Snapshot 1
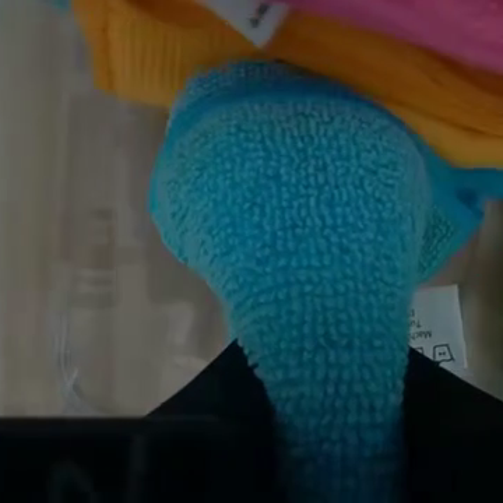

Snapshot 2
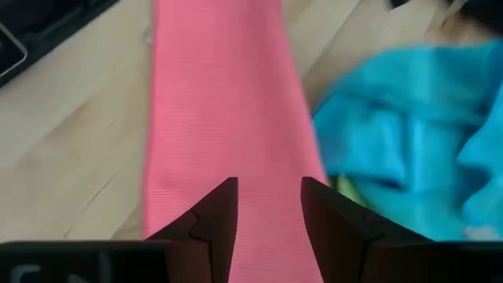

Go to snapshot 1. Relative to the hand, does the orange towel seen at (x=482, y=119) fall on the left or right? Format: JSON {"answer": "right"}
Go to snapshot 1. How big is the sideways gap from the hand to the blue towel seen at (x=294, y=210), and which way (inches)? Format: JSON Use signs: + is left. {"left_in": 0.3}
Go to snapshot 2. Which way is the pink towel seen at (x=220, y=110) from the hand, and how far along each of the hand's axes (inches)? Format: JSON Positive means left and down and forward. {"left_in": 1.4, "down_in": -0.2, "forward_in": 4.9}
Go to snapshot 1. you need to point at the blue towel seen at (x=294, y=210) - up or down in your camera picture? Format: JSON {"answer": "up"}
